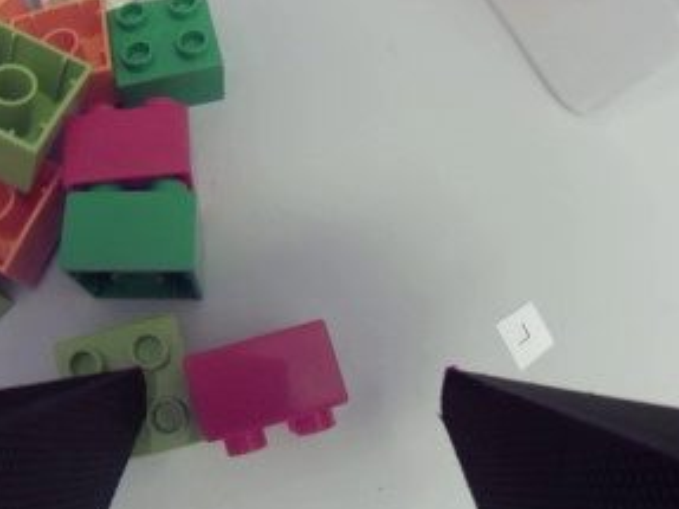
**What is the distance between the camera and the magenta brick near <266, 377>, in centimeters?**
~11.0 centimeters

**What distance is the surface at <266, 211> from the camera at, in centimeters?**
~15.4 centimeters

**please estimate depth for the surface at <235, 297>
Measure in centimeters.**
~14.6 centimeters

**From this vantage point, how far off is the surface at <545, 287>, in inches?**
~6.4 inches

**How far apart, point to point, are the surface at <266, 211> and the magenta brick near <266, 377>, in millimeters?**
~59 millimeters

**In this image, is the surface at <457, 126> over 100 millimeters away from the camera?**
Yes

